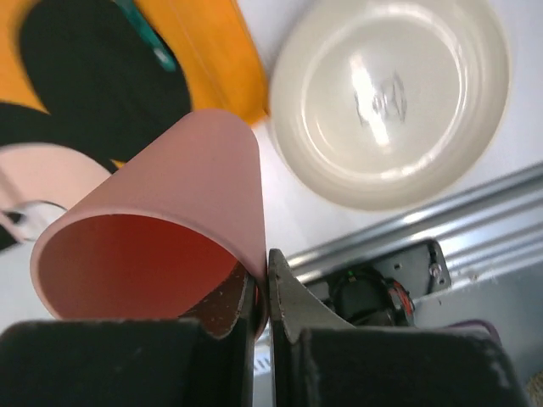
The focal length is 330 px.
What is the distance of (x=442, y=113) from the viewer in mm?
301

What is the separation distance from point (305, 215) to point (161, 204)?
0.261 meters

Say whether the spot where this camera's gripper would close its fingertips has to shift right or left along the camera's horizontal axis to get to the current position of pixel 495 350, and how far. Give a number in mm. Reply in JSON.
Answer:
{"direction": "right", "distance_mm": 26}

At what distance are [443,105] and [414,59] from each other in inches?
1.98

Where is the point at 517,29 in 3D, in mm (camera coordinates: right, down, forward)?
(203, -147, 272)

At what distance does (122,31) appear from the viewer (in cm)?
27.4

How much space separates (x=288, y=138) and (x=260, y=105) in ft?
0.129

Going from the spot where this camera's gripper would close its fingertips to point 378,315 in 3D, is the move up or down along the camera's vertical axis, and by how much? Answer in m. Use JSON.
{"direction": "down", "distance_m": 0.071}

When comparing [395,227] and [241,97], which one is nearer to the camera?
[241,97]

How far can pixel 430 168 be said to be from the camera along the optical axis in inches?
12.59

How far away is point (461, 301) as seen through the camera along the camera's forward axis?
0.398m

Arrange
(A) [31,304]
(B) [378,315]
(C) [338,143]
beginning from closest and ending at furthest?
(B) [378,315]
(C) [338,143]
(A) [31,304]

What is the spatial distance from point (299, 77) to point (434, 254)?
24.1cm

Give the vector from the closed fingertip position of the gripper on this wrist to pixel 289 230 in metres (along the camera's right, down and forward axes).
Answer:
(0.024, 0.006, 0.211)

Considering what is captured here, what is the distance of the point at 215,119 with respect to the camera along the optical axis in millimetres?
200

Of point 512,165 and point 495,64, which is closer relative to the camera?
point 495,64

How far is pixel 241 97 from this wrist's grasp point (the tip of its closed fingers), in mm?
189

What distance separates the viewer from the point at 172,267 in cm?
17.2

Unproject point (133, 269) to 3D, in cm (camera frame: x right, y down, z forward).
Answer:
(-6.6, 3.0, 15.9)

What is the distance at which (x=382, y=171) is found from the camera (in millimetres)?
326

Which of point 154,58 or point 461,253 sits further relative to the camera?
point 461,253

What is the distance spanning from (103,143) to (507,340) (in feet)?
1.759

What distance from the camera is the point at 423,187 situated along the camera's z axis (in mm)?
321

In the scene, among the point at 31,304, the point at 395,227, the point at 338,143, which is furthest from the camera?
the point at 31,304

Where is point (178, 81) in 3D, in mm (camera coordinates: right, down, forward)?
(-82, -110, 291)

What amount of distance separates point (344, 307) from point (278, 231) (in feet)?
0.340

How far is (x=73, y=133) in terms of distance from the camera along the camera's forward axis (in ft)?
1.027
